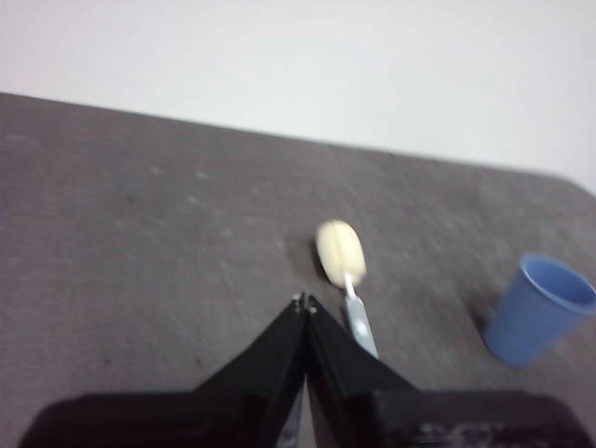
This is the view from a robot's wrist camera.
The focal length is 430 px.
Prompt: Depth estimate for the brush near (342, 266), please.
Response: 48.2 cm

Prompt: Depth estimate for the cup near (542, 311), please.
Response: 41.8 cm

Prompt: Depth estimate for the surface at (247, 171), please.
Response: 67.6 cm

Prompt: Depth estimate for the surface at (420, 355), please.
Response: 44.8 cm

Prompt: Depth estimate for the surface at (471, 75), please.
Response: 83.3 cm

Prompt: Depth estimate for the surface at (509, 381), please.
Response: 44.9 cm

